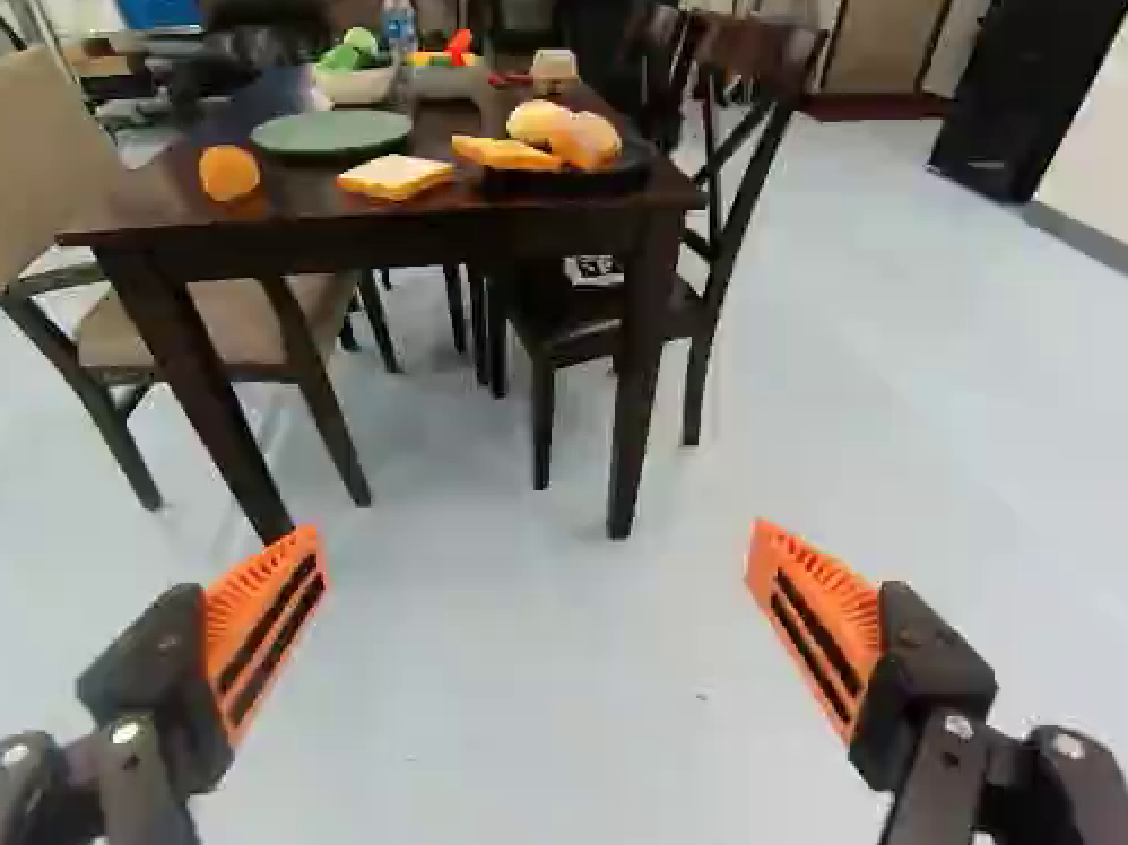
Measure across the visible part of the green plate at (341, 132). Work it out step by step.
Actual size ~ 24.5 cm
Edge pixels: (254, 132), (408, 132)
Apparent size = 408 - 254 = 154 px
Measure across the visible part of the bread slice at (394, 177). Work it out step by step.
Actual size ~ 14.5 cm
Edge pixels: (337, 177), (450, 177)
Apparent size = 450 - 337 = 113 px
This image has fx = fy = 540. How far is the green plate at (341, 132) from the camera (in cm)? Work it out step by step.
Distance from the camera = focal length * actual size / apparent size = 540 * 24.5 / 154 = 85.9 cm
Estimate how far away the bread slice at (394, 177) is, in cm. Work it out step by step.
Distance from the camera = focal length * actual size / apparent size = 540 * 14.5 / 113 = 69.3 cm
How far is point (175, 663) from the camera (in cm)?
10.7
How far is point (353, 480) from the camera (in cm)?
116.9
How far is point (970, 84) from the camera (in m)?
2.79
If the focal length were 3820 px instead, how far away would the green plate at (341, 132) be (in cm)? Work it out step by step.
Distance from the camera = focal length * actual size / apparent size = 3820 * 24.5 / 154 = 607.7 cm
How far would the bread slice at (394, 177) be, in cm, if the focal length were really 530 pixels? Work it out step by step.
Distance from the camera = focal length * actual size / apparent size = 530 * 14.5 / 113 = 68.0 cm
